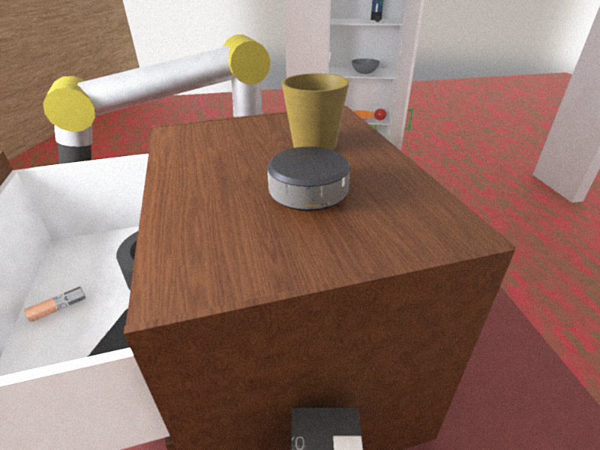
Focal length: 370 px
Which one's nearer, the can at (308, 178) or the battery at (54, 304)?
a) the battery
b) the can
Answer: b
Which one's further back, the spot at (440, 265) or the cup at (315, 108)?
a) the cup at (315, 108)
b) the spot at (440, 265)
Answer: a
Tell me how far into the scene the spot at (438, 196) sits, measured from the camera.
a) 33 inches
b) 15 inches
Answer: b
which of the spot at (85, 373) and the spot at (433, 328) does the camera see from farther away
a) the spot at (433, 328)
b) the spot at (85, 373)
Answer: a
